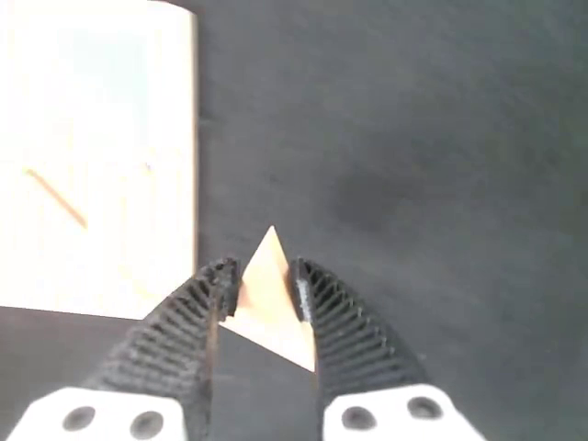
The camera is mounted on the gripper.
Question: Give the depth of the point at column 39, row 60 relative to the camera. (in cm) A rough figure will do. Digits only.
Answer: 15

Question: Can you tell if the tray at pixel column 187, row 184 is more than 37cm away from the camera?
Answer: No.

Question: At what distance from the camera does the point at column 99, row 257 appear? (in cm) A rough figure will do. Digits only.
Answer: 17

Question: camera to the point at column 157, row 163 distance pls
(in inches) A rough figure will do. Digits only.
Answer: 6

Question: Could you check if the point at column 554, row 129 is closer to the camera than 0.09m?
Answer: No.

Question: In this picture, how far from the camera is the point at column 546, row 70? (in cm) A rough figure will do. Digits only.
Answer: 15

